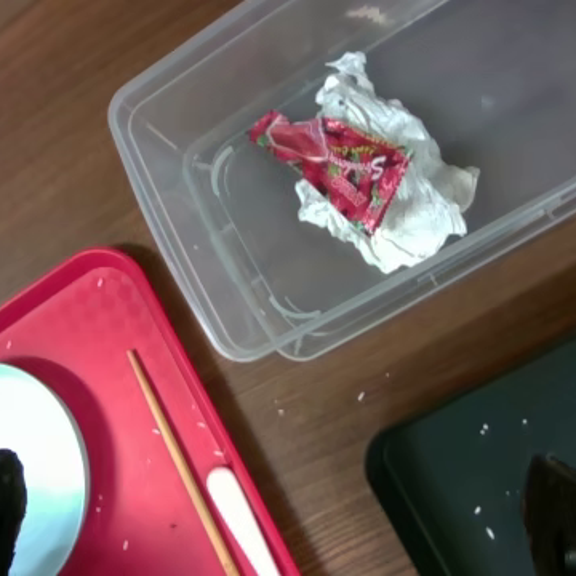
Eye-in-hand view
TCP to the thin wooden stick along tool axis: 18.6 cm.
the red wrapper offset from the fingertips along pointing direction: 25.8 cm.
claw tip to the red serving tray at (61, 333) distance: 36.7 cm.
lateral and vertical gripper move to the thin wooden stick: Left 4.1 cm; down 23.9 cm.
lateral correction for the red wrapper: Right 4.7 cm.
